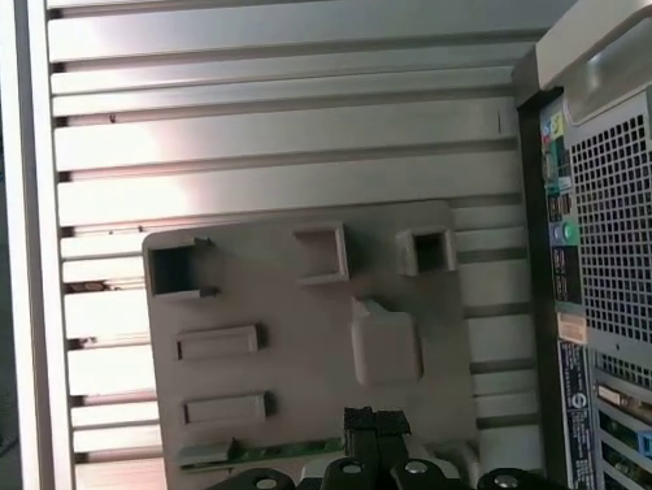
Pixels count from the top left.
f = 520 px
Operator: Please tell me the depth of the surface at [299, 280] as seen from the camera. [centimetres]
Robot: 32.3 cm
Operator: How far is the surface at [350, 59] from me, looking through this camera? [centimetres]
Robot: 36.9 cm
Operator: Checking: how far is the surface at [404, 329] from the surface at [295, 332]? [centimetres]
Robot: 14.9 cm
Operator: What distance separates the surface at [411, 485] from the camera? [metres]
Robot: 0.110 m
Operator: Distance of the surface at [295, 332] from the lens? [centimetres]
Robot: 35.8 cm
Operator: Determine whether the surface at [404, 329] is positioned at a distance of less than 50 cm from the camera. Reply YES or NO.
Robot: YES
